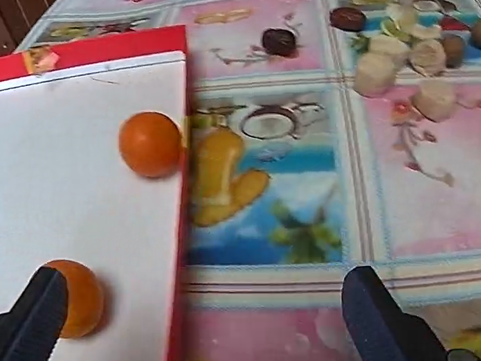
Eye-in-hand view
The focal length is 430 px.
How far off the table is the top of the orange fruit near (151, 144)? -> Approximately 1.4 inches.
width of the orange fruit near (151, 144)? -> Approximately 1.3 inches.
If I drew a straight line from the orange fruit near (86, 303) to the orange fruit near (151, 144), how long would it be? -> Approximately 3.4 inches.
